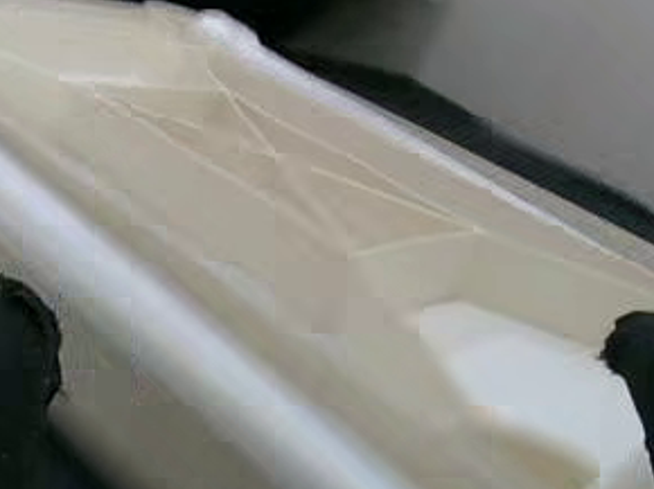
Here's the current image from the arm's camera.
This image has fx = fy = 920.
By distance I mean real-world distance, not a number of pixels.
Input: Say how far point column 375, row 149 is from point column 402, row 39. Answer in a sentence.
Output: The actual distance between point column 375, row 149 and point column 402, row 39 is close to 19.7 in.
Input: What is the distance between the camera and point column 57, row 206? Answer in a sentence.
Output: From the lens, point column 57, row 206 is about 8.5 in away.
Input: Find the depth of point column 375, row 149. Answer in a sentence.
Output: The camera depth at point column 375, row 149 is 16.7 in.
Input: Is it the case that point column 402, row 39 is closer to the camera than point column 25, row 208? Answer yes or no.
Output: no
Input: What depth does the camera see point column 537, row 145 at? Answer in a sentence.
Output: Point column 537, row 145 is at a depth of 30.9 in.
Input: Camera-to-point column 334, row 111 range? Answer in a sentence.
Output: The camera depth at point column 334, row 111 is 17.6 in.
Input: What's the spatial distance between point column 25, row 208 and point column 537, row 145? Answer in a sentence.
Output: The distance of point column 25, row 208 from point column 537, row 145 is about 24.8 in.
